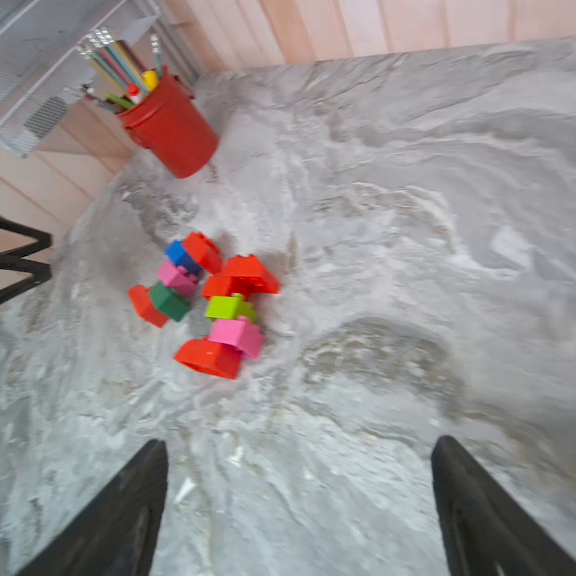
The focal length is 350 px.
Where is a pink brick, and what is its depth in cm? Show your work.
Pixel: (240, 334)
Opposite edges: (214, 322), (261, 344)
Span in the image = sqrt((261 - 214)^2 + (344 - 322)^2) = 52 px
Real span ≈ 4.4 cm
Depth = focal length * real span / span in the image = 350 * 4.4 / 52 = 29.6 cm
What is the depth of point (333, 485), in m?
0.227
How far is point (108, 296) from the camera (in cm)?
49.1
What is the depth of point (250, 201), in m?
0.440
